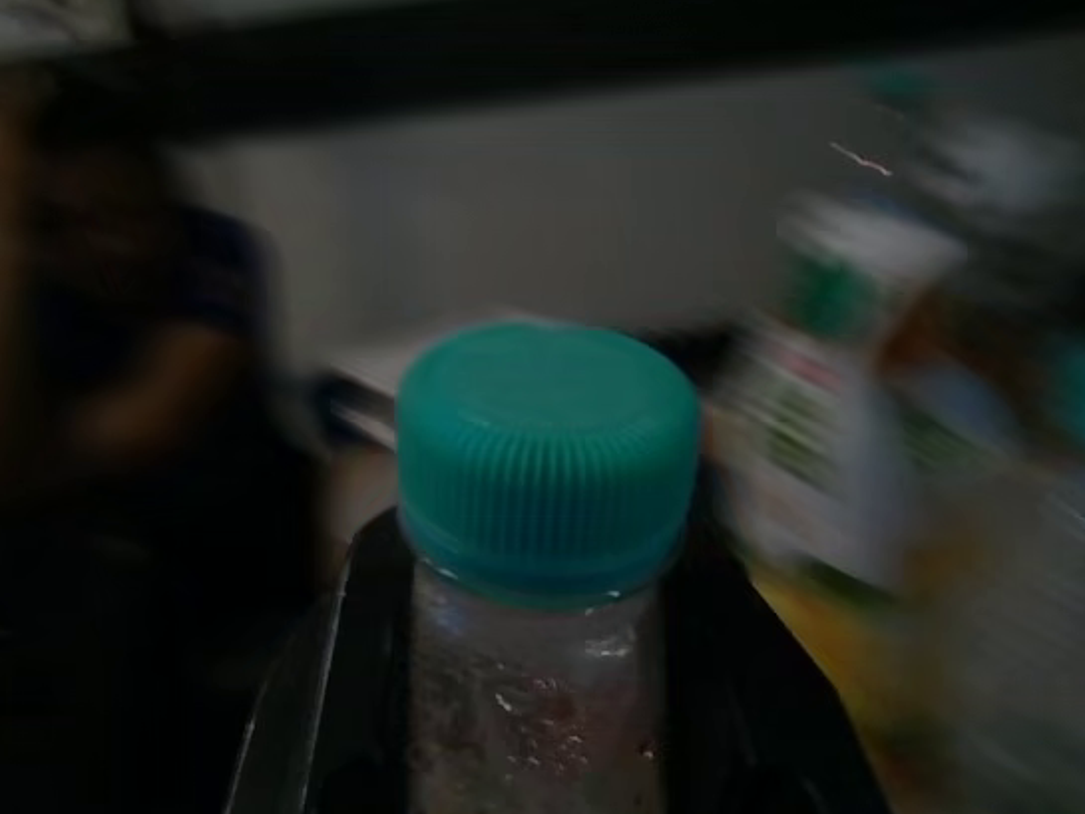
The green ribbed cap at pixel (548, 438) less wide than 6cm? Yes.
